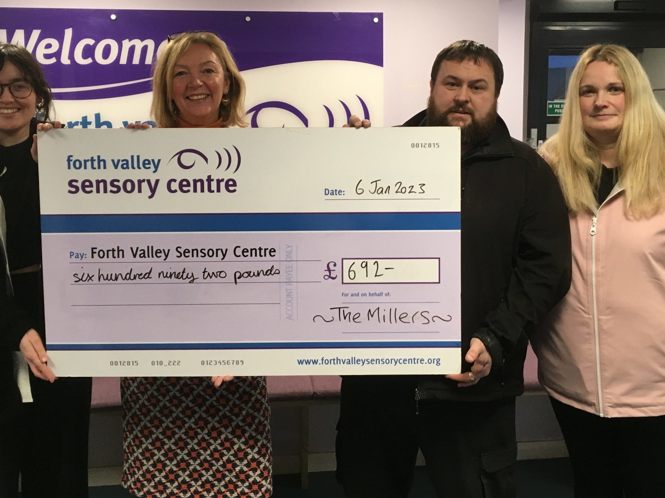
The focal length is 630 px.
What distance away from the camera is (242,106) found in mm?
1818

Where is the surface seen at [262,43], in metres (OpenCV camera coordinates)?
(-0.39, -1.15, 3.50)

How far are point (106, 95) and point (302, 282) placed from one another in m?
2.40

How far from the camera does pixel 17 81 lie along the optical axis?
165 cm

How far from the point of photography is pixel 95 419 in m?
3.10

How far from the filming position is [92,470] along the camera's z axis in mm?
3115

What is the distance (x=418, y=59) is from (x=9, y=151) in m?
2.52

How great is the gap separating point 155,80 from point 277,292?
688mm

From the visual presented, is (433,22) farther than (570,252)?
Yes

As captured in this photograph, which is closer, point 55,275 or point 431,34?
point 55,275

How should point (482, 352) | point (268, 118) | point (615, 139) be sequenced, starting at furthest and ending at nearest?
point (268, 118) > point (615, 139) > point (482, 352)

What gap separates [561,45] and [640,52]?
86 cm

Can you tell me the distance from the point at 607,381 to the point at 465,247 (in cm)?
57

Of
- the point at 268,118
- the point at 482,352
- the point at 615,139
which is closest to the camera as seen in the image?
the point at 482,352

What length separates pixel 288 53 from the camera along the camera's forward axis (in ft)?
11.5

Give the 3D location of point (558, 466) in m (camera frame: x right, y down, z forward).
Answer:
(1.18, 1.14, 3.27)

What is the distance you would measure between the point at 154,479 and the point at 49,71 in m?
2.52

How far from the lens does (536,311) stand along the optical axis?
1576mm

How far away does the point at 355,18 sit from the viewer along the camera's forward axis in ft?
11.6

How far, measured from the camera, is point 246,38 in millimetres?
3495

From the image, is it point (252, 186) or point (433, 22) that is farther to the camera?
point (433, 22)

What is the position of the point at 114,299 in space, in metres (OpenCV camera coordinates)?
(-0.54, 0.12, 1.56)

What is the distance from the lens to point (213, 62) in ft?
5.55
